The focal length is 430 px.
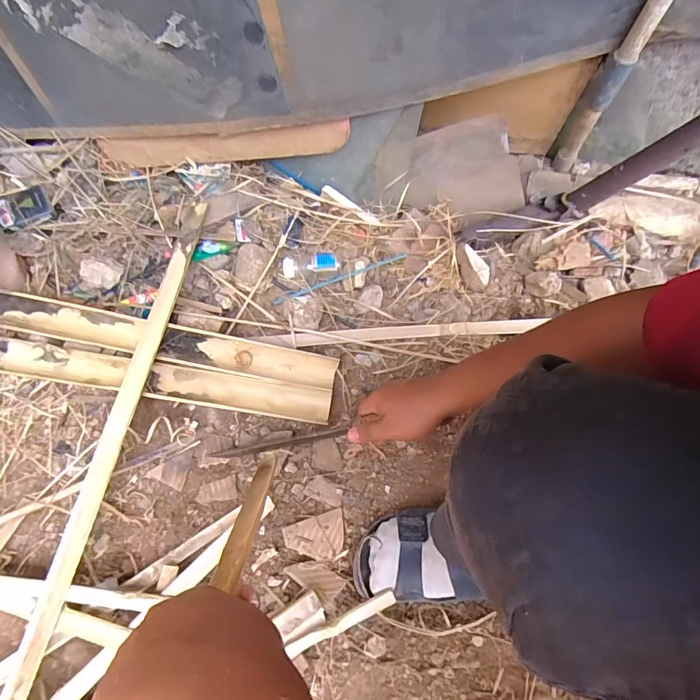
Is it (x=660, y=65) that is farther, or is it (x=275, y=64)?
(x=660, y=65)

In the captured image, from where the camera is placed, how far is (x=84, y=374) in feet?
2.17

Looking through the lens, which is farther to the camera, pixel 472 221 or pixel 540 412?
pixel 472 221

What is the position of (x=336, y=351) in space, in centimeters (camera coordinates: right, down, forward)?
(-2.1, 0.3, 70.4)

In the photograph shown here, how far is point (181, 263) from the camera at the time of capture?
69.8 cm

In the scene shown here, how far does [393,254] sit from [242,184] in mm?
290

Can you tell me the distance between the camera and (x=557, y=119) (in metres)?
0.76

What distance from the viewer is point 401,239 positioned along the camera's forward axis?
2.420 feet

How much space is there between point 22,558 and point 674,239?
3.898ft

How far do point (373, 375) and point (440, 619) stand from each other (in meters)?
0.35

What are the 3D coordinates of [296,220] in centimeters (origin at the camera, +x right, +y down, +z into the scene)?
(-9.4, -22.7, 75.3)

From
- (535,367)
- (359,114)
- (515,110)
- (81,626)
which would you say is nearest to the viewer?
(535,367)

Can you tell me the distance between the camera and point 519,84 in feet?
2.24

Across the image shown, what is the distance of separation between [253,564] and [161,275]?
1.609 feet

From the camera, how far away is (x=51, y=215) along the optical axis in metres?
0.75

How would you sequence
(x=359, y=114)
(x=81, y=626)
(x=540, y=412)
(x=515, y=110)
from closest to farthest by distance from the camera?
(x=540, y=412), (x=81, y=626), (x=359, y=114), (x=515, y=110)

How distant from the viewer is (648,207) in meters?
0.81

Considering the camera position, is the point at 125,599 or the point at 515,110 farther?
the point at 515,110

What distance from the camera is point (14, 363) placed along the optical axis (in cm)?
66.6

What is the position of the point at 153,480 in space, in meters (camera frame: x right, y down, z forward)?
(-0.290, 0.192, 0.633)

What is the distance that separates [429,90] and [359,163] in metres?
0.16

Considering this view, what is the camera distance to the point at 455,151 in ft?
2.37

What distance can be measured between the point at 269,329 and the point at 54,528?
42.1cm
